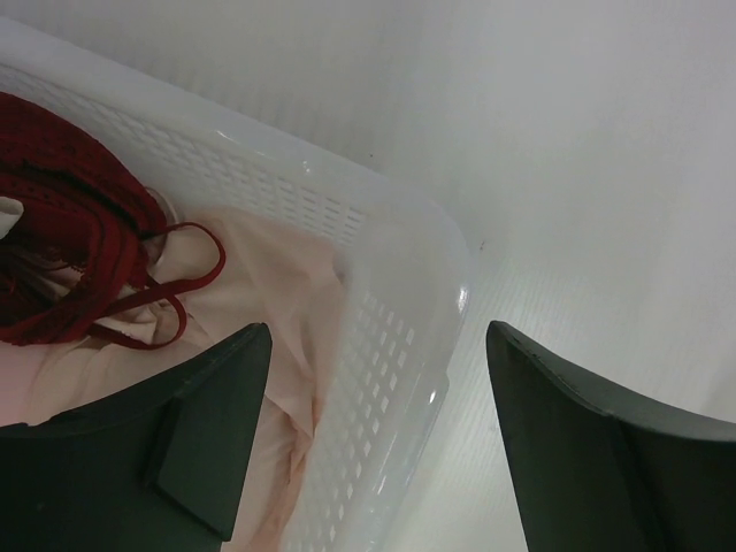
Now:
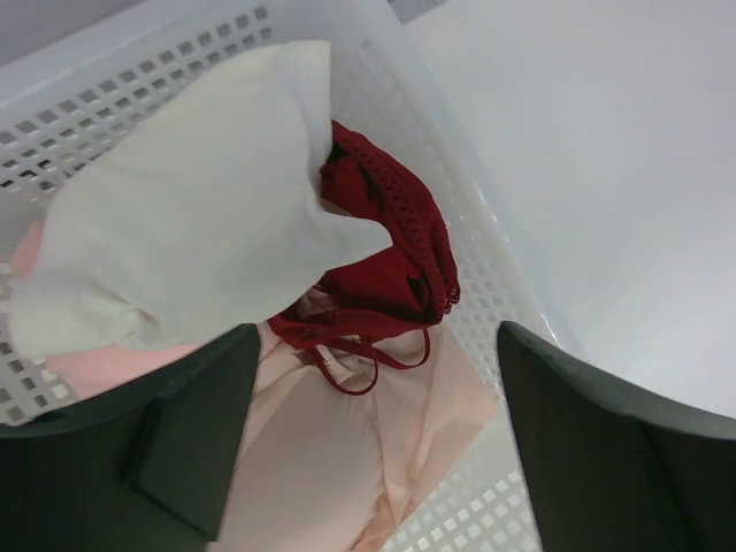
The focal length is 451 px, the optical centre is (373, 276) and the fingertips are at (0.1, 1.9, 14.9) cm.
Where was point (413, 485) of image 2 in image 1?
[309, 384]
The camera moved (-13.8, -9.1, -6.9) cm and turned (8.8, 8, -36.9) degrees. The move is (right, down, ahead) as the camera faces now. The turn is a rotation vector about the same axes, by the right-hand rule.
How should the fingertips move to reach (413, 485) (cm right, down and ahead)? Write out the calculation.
Same point in image 1: (309, 384)
Lens distortion: small
Corrected for the turn = (309, 384) rotated by (-8.8, -8, 36.9) degrees = (163, 375)
Parallax in x = 163 − 413 = -250 px
Pixels from centre = 163 − 373 = -210 px
Depth = (focal length × move right − pixels from centre × move ahead) / parallax = (451 × (-13.8) − (-210) × (-6.9)) / (-250) = (-6223.8 − 1449) / (-250) = -7672.8 / (-250) = 30.7 cm
Right of the camera ≈ 2.7 cm
Down from the camera ≈ 14.4 cm
Offset = (right, down, depth) − fingertips = (2.7, 14.4, 30.7) − (0.1, 1.9, 14.9) = (2.6, 12.5, 15.8) cm
If I closed now, would that point be between the fingertips? no
